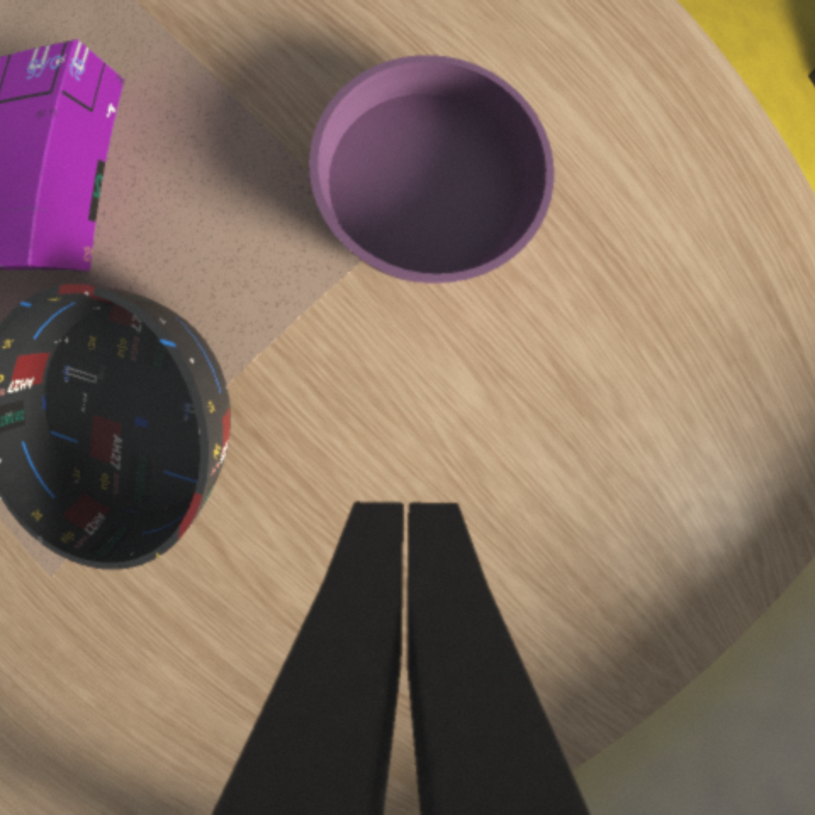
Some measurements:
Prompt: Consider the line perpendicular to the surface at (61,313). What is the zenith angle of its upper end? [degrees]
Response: Around 83°

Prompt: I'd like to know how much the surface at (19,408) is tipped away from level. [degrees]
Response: Around 83°

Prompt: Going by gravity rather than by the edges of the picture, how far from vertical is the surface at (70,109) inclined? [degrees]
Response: Around 0°

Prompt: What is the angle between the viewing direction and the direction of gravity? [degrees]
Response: Around 12°

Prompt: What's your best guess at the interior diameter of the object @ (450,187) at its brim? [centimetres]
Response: Around 7 centimetres

